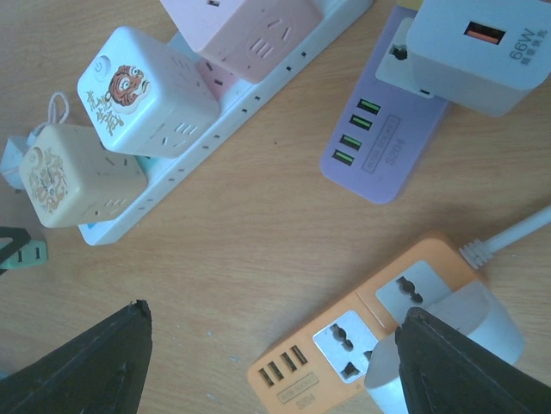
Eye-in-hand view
Towing the white plug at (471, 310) and the beige adapter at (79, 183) away from the lens together, is the beige adapter the trailing one?

no

A tool is carried from the white plug straight over to the beige adapter. Does it head left or right in the picture?

left

If I tell someone standing where the camera is to look right of the beige adapter to find the white plug, is that correct advice?

yes

Consider two claims. First: the beige adapter is farther from the lens than the white plug. Second: the white plug is farther from the lens than the beige adapter. Which one is wrong, the second claim or the first claim?

the second claim

Treating the picture as a map oriented with south at the top, which is further south: the beige adapter or the white plug?

the beige adapter

